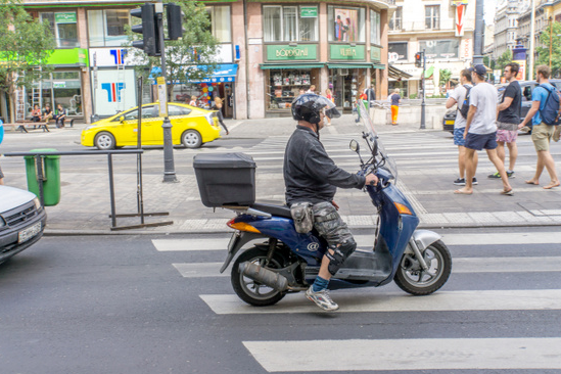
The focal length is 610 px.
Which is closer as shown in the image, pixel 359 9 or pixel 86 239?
pixel 86 239

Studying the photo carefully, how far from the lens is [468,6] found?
204 ft

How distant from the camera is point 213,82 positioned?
35.9 meters

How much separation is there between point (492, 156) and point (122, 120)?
518 inches

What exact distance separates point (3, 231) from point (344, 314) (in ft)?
11.1

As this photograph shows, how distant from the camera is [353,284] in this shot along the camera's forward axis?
15.8 ft

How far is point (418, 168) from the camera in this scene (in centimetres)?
1251

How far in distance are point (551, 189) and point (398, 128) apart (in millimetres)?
16113

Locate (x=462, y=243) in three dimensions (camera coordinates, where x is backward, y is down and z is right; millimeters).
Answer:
(-6856, 639, 2047)

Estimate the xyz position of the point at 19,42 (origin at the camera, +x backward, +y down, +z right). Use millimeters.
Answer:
(-30148, -7169, -12924)

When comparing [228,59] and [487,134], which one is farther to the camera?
[228,59]

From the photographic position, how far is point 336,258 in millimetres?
4606

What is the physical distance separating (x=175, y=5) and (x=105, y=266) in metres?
6.29

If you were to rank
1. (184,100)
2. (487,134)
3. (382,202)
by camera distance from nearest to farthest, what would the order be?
1. (382,202)
2. (487,134)
3. (184,100)

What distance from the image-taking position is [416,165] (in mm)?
13020

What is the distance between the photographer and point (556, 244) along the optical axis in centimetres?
665

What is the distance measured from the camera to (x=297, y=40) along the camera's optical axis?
3646cm

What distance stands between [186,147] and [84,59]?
65.4 ft

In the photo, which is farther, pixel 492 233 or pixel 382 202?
pixel 492 233

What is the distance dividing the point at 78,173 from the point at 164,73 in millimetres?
2731

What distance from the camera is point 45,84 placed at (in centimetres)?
3681

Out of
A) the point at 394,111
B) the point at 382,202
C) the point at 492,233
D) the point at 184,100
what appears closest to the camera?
the point at 382,202

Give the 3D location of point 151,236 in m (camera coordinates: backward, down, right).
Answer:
(-7.66, 0.63, -1.63)
